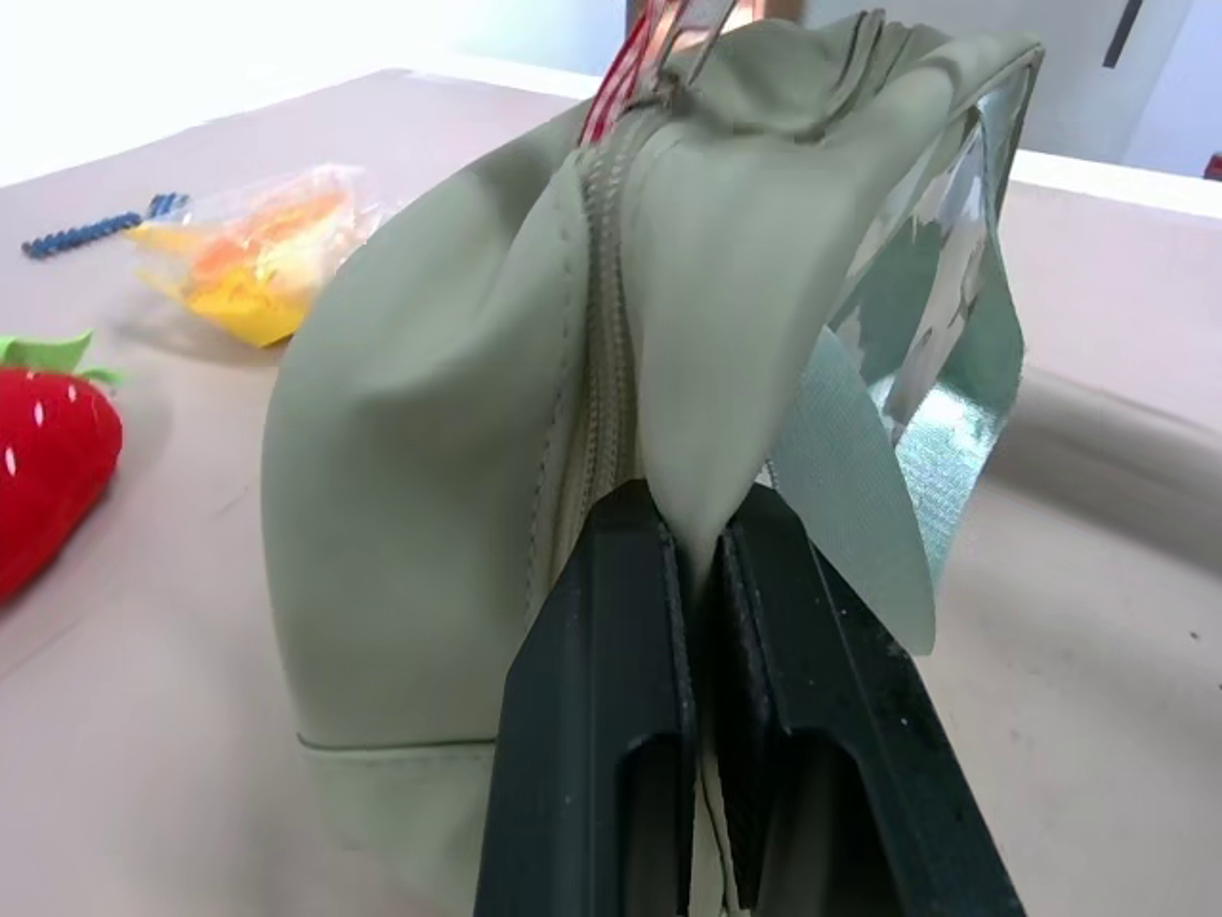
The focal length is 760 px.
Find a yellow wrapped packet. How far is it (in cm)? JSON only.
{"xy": [247, 270], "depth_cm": 32.4}
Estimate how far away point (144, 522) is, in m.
0.268
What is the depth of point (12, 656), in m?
0.223
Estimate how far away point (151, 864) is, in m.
0.178
